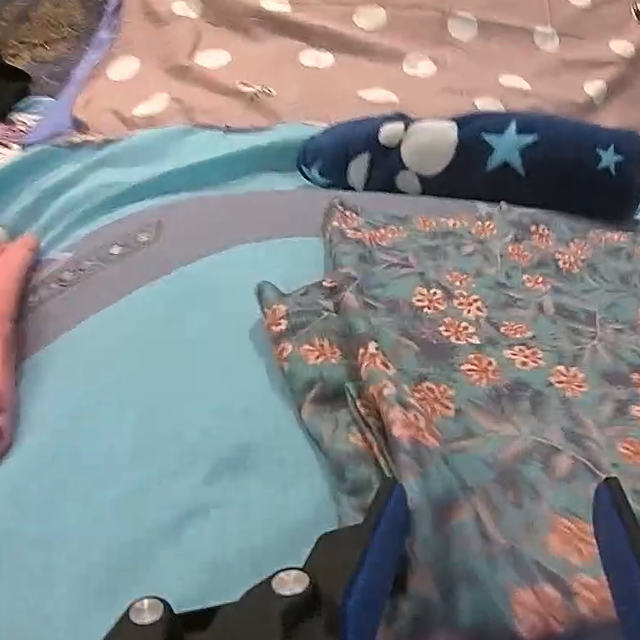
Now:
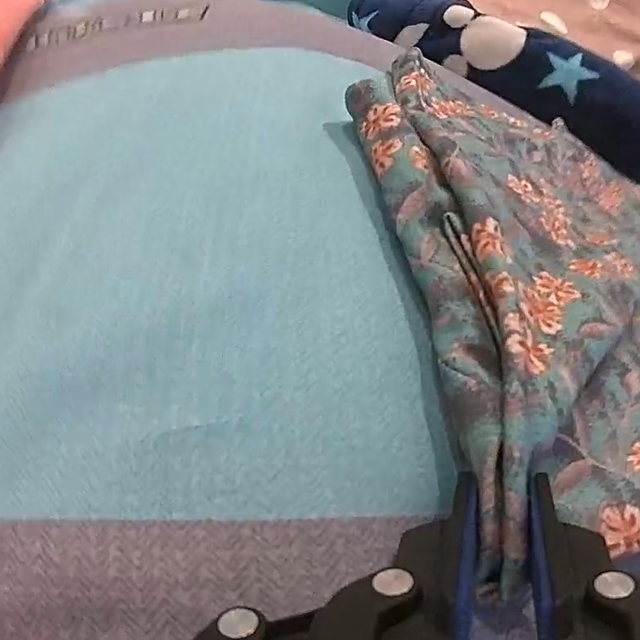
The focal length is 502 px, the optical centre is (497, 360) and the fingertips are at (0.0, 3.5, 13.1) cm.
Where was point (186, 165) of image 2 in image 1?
[152, 400]
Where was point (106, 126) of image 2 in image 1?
[97, 374]
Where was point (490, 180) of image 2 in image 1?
[384, 306]
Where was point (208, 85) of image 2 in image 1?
[165, 313]
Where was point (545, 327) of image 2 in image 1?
[421, 446]
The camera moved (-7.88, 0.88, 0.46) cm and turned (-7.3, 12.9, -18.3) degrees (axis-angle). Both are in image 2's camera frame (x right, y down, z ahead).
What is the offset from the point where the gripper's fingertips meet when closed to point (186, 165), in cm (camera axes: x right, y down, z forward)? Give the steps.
In image 1: (152, 400)
Lens distortion: too large to triangulate
Estimated depth ≈ 14.0 cm
Right of the camera ≈ -10.8 cm
Down from the camera ≈ -6.8 cm
From the fingertips = (right, down, depth) − fingertips = (-10.8, -6.8, 14.0) − (0.0, 3.5, 13.1) = (-10.8, -10.3, 0.9) cm
Between the fingers? no
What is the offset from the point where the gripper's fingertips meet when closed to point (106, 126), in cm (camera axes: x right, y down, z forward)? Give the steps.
In image 1: (97, 374)
Lens distortion: too large to triangulate
Estimated depth ≈ 14.3 cm
Right of the camera ≈ -16.3 cm
Down from the camera ≈ -9.7 cm
From the fingertips = (right, down, depth) − fingertips = (-16.3, -9.7, 14.3) − (0.0, 3.5, 13.1) = (-16.3, -13.2, 1.2) cm
Between the fingers? no
